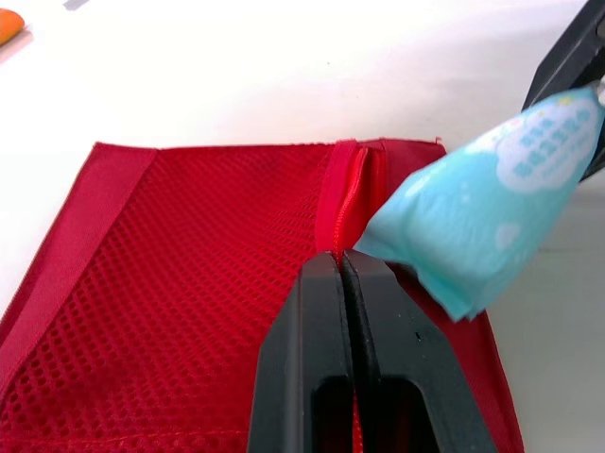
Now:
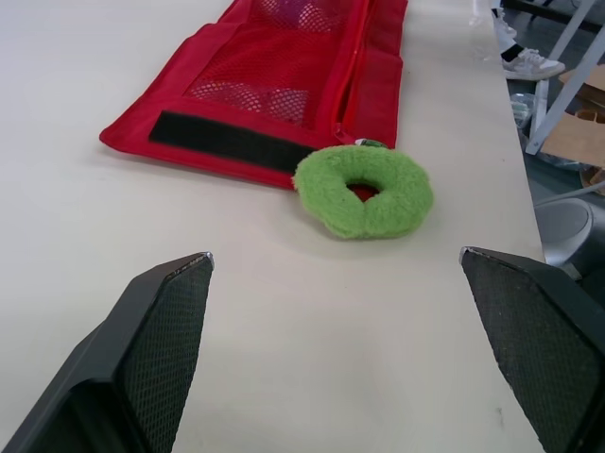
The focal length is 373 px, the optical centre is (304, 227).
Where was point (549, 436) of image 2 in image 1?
on the gripper
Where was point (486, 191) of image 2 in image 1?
out of view
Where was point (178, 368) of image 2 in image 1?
on the gripper
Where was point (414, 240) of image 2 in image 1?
out of view
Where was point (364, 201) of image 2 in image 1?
out of view
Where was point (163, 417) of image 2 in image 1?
on the gripper
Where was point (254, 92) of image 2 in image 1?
out of view
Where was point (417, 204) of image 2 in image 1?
out of view
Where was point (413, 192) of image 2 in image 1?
out of view
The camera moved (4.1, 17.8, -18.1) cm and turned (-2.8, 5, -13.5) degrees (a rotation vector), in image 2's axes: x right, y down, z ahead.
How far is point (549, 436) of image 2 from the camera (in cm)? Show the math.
In image 1: it moves with the camera, so can't triangulate
Depth ≈ 6.7 cm
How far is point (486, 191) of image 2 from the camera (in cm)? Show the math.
In image 1: out of view, so can't triangulate
Depth ≈ 23.3 cm
